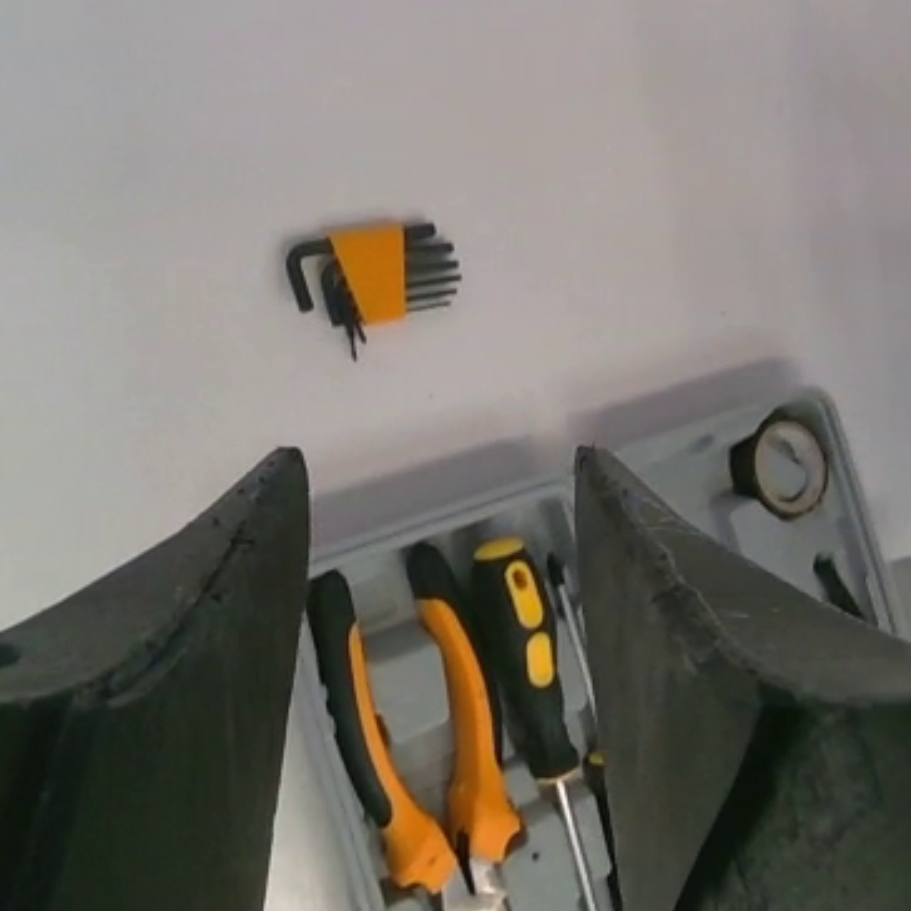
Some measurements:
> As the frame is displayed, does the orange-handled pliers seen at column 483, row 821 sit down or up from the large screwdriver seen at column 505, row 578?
down
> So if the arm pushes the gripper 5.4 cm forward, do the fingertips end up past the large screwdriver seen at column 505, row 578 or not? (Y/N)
N.
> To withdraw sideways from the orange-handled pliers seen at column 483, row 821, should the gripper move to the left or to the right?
left
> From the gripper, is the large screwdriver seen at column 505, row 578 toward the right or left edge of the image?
right
